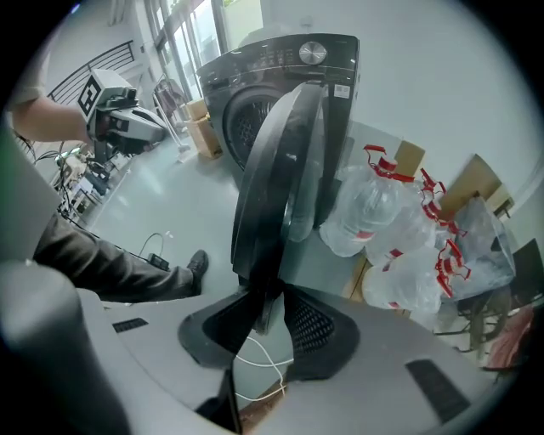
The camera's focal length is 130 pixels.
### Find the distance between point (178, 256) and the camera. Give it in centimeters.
80.7 centimeters

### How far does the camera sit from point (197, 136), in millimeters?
1233 millimeters

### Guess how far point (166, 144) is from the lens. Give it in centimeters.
215.7 centimeters

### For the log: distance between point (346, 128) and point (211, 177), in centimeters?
127.0 centimeters

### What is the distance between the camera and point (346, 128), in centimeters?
30.1 centimeters

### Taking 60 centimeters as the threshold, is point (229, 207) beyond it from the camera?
Yes

